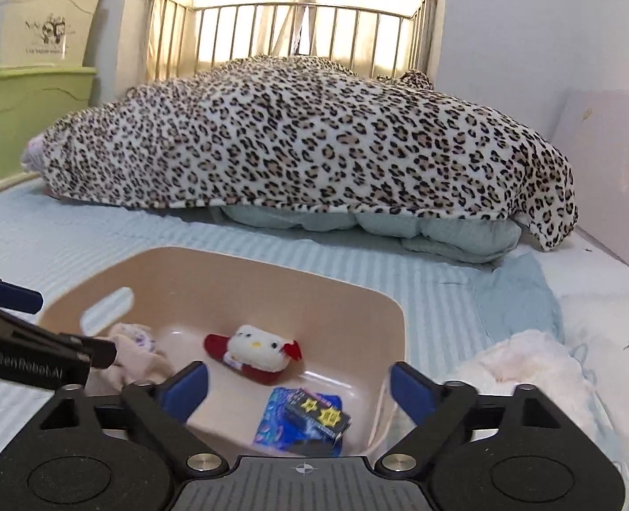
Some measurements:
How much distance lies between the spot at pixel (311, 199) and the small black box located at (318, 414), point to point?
Just about 48.3 cm.
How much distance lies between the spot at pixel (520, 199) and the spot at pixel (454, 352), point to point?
Just about 43.2 cm.
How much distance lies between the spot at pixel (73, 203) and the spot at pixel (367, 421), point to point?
Just about 94.0 cm.
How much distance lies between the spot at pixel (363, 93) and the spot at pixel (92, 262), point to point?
Just about 63.3 cm.
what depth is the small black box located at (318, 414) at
Estimated at 23.6 cm.
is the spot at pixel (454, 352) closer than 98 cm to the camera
yes
